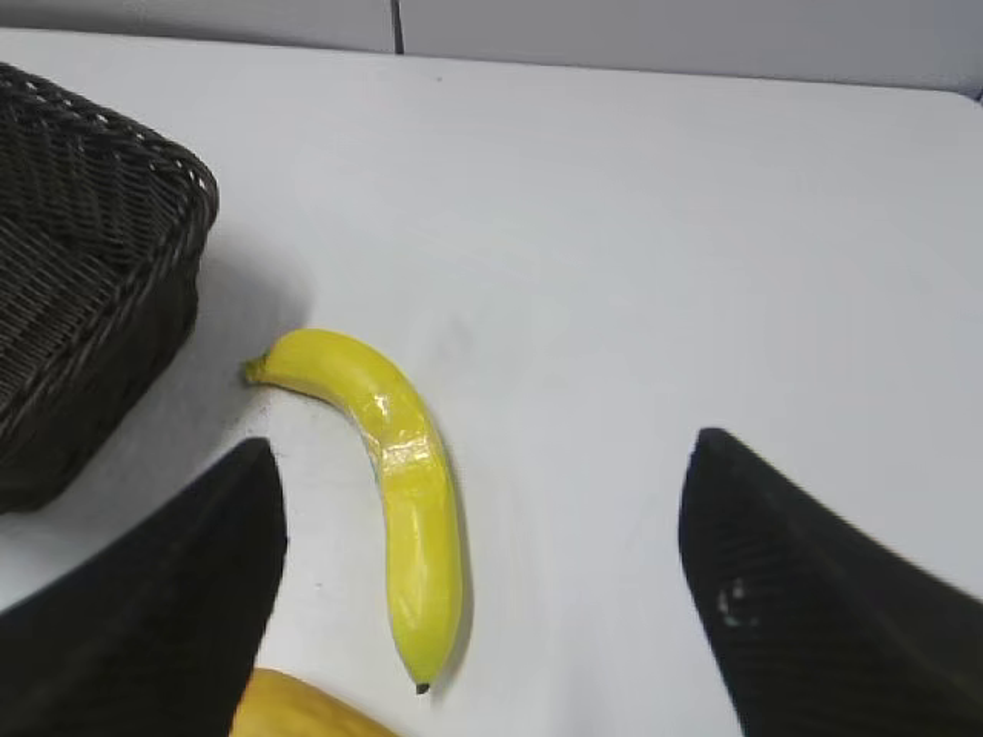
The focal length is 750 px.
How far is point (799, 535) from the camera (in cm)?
8.8
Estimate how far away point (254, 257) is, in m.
0.406
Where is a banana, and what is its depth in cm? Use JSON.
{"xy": [403, 492], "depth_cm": 31.5}
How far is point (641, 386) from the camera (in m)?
0.377
